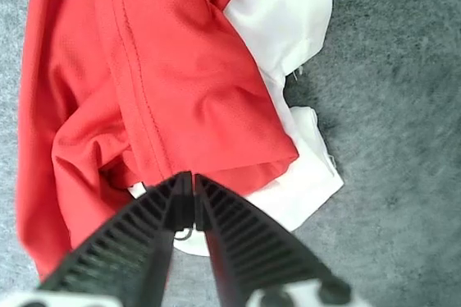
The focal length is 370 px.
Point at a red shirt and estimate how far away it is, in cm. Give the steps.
Location: (173, 85)
Edges: (20, 99), (270, 99)
Size in pixels = 270 - 20 = 250 px
Physical size ≈ 13.2 cm
Depth = focal length × physical size / size in pixels = 370 × 13.2 / 250 = 19.5 cm
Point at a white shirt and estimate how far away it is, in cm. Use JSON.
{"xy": [279, 20], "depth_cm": 21.2}
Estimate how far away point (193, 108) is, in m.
0.189
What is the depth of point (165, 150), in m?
0.199
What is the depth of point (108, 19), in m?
0.181
